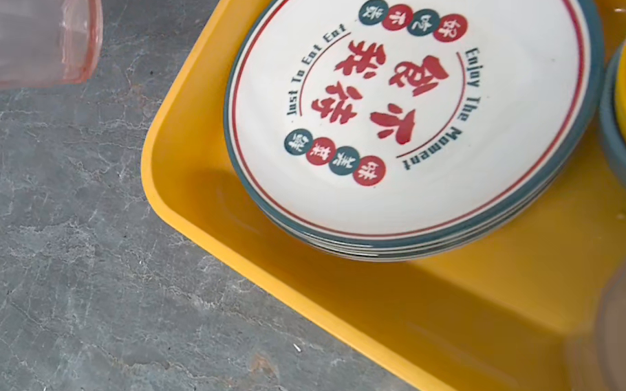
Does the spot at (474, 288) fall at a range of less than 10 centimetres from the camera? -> no
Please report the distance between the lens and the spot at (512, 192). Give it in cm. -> The spot at (512, 192) appears at a camera distance of 25.3 centimetres.
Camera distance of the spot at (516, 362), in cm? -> Along the camera's viewing axis, the spot at (516, 362) is 26.6 centimetres out.
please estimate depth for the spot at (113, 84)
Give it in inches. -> In camera coordinates, the spot at (113, 84) has a depth of 16.1 inches.
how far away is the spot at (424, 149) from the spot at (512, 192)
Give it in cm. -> In the real scene, the spot at (512, 192) and the spot at (424, 149) are separated by 5.3 centimetres, point to point.
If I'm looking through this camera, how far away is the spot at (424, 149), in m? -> From the lens, the spot at (424, 149) is about 0.289 metres away.
